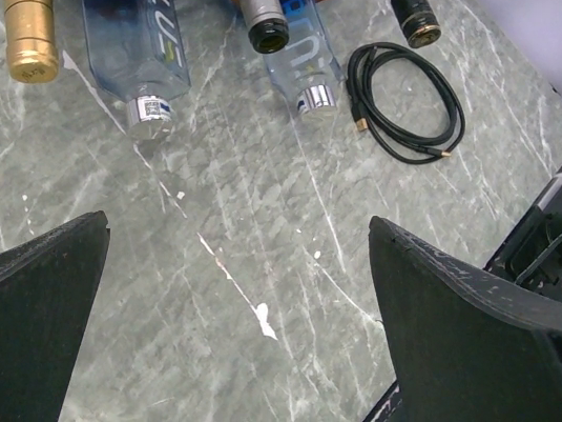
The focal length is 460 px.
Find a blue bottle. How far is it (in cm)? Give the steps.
Position in the image: (133, 38)
Edge pixels: (86, 37), (176, 19)
Span in pixels = sqrt((176 - 86)**2 + (37 - 19)**2) = 92 px
Physical span ~ 7.5 cm
Distance from the camera = focal length * physical span / span in pixels = 460 * 7.5 / 92 = 37.5 cm
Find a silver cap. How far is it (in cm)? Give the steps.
Position in the image: (149, 114)
Edge pixels: (127, 118), (171, 118)
Span in pixels = 171 - 127 = 44 px
Physical span ~ 3.3 cm
Distance from the camera = focal length * physical span / span in pixels = 460 * 3.3 / 44 = 34.5 cm
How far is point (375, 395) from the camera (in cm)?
40.6
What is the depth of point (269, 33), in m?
0.311
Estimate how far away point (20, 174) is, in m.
0.370
